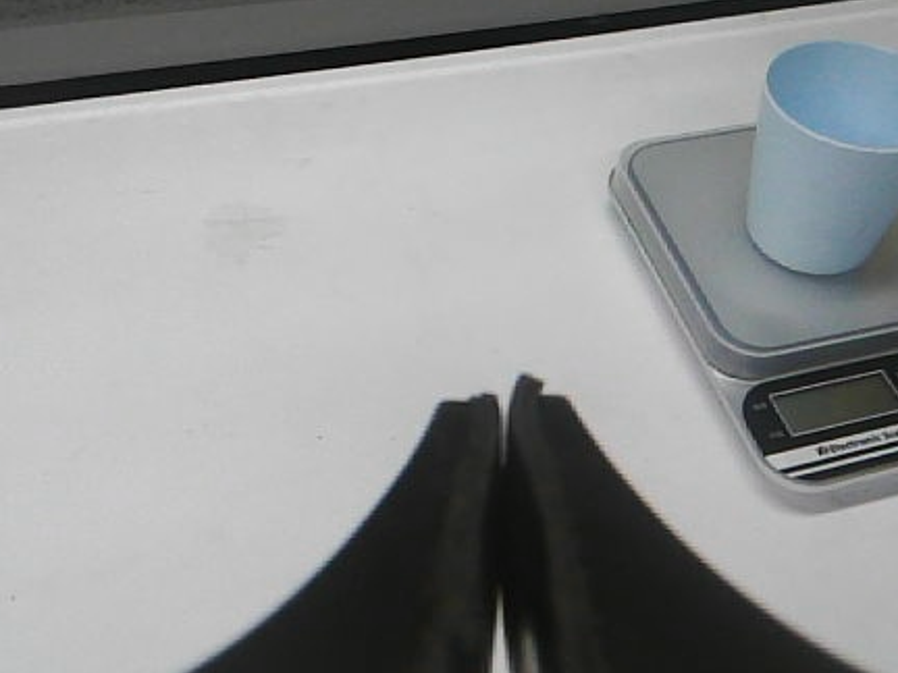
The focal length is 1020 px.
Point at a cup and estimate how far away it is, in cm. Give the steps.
Pixel: (857, 117)
Opposite edges: (823, 272), (871, 47)
Apparent span = √((871 − 823)² + (272 − 47)²) = 230 px
True span ≈ 9.9 cm
Depth = focal length × true span / apparent span = 1020 × 9.9 / 230 = 43.9 cm
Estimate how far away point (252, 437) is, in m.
0.429
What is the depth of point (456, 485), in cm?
10.0
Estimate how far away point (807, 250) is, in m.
0.444
